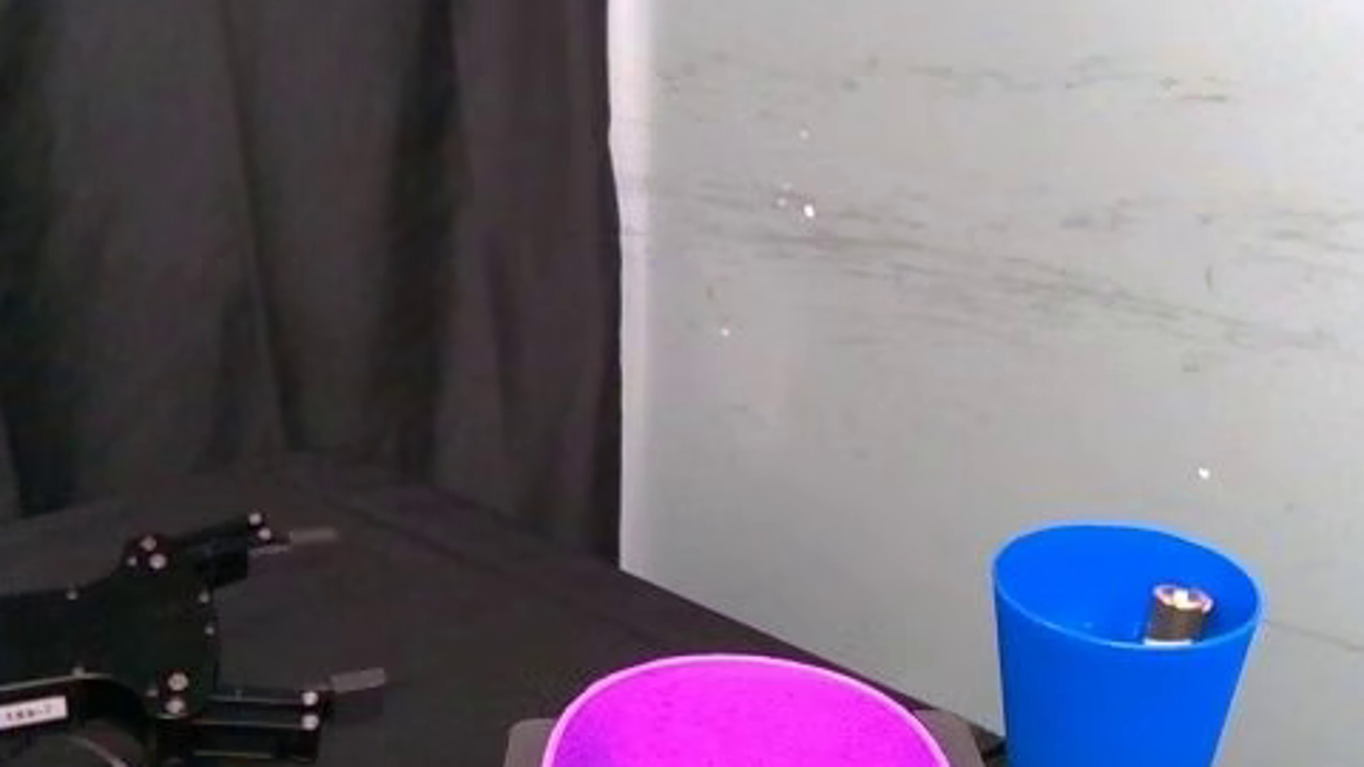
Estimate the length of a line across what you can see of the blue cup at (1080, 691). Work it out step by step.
Actual span ≈ 5.2 cm
Endpoints: (1001, 666), (1221, 735)
Span in pixels = sqrt((1221 - 1001)^2 + (735 - 666)^2) = 231 px
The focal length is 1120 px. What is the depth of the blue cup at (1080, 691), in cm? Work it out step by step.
Distance = focal length * actual span / span in pixels = 1120 * 5.2 / 231 = 25.2 cm
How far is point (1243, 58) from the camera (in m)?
0.65
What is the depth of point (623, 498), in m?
1.12
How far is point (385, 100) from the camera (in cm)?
86.6
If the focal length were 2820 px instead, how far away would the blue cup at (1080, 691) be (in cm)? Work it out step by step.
Distance = focal length * actual span / span in pixels = 2820 * 5.2 / 231 = 63.5 cm
